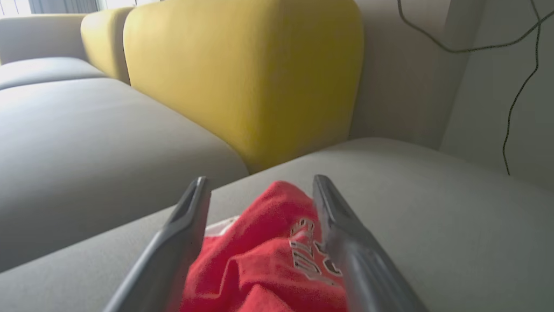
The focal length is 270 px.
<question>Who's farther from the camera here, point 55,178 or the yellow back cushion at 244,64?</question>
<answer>yellow back cushion at 244,64</answer>
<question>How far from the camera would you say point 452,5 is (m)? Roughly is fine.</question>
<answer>0.48</answer>
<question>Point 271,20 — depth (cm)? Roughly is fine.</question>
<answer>47</answer>
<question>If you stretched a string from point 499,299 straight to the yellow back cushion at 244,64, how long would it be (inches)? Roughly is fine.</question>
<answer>20</answer>
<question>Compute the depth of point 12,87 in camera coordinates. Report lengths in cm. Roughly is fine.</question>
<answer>100</answer>
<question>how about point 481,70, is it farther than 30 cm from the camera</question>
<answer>yes</answer>
